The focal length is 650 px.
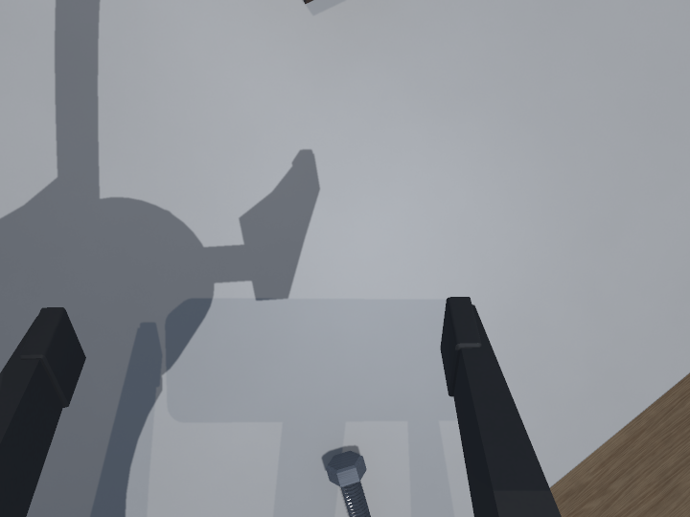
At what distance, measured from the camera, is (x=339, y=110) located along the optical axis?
275mm

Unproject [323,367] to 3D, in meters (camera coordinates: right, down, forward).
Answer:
(-0.010, 0.050, 0.296)

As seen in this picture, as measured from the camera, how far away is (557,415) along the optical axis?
0.315 m

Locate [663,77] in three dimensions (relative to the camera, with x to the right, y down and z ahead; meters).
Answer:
(0.142, -0.081, 0.288)

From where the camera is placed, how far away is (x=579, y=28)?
0.280m

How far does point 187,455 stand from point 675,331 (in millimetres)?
240

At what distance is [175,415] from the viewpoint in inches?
11.50

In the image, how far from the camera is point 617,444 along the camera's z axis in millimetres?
1201

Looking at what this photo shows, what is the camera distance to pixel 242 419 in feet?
0.972

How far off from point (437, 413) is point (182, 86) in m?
0.187

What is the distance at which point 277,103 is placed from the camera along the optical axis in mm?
271

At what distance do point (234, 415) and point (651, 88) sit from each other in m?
0.239

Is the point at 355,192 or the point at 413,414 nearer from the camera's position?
the point at 355,192

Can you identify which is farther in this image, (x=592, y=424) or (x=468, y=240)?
(x=592, y=424)

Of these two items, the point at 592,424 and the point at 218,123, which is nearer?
the point at 218,123

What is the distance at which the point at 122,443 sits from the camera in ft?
0.957

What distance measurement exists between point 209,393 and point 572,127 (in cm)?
20.2

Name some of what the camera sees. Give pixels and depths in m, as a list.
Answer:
- bolt [349,478]: 0.291 m
